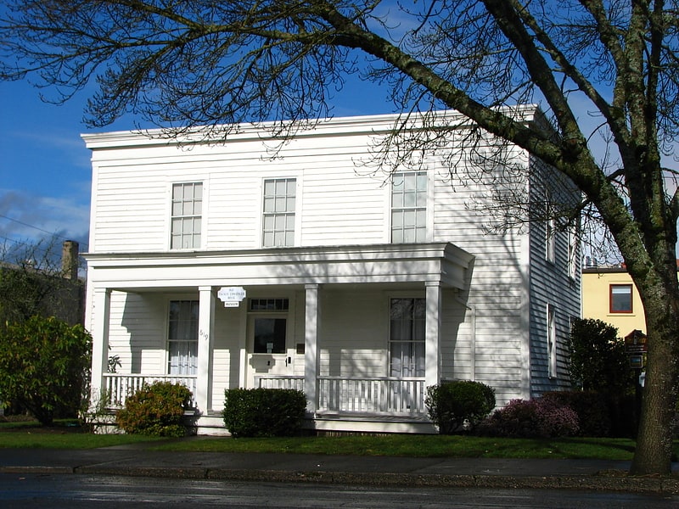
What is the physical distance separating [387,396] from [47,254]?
54.9ft

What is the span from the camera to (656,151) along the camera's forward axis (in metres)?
12.4

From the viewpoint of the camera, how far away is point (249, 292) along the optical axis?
72.1 feet

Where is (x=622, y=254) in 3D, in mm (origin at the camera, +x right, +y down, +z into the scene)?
(3833, -6, 11914)

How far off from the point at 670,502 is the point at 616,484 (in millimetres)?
1255

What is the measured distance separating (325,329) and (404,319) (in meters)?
1.97

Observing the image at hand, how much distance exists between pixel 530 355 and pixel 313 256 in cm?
550

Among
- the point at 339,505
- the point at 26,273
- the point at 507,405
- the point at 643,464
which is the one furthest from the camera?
the point at 26,273

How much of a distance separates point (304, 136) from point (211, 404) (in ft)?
22.6

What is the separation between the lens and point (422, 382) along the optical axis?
1917cm

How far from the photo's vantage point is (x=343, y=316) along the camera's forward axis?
21562 millimetres

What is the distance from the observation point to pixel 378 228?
21156 millimetres

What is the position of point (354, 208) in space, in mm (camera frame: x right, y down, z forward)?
(362, -1128, 21453)

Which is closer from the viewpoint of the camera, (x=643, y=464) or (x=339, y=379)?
(x=643, y=464)

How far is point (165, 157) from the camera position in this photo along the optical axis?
23094mm

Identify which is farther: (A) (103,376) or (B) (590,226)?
(A) (103,376)

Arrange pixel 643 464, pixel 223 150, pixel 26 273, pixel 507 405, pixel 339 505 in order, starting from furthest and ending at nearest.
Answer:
pixel 26 273, pixel 223 150, pixel 507 405, pixel 643 464, pixel 339 505

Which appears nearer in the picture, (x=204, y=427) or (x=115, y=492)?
(x=115, y=492)

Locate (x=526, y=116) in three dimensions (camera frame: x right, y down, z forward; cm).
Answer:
(429, -316, 2019)

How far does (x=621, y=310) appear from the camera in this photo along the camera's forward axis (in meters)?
49.3

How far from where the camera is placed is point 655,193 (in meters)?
12.1

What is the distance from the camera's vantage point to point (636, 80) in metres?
12.5

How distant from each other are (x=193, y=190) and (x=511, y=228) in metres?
8.80
